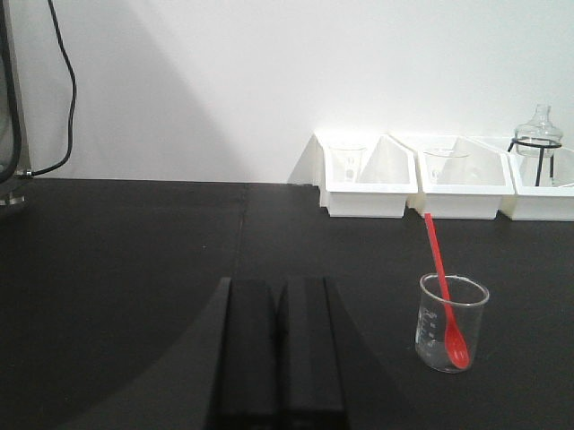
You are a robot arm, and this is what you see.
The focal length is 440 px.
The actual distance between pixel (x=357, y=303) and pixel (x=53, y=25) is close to 77.1 centimeters.
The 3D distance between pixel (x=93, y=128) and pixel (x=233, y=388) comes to 92.9 centimeters.
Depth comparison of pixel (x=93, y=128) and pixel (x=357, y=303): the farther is pixel (x=93, y=128).
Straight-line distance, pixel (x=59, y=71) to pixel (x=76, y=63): 3.8 centimeters.
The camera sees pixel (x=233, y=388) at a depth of 8.1 centimeters.
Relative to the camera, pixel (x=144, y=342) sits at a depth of 42.5 centimeters.
